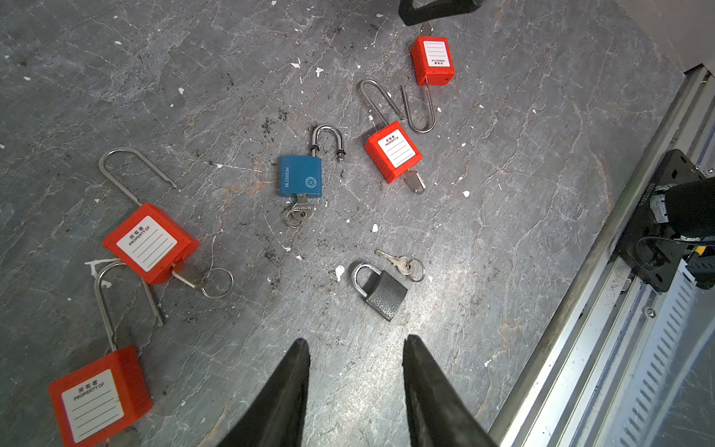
1. If you scatter-plot the objects' pixel coordinates on matplotlib's default y-up axes without inverting them, which of the grey padlock at pixel (384,296) or the ringed key at pixel (300,209) is plotted lower?
a) the grey padlock b) the ringed key
b)
2. If this photo were flipped horizontally, would the loose key at pixel (402,263) appear on the left or right side of the gripper?
a) right b) left
b)
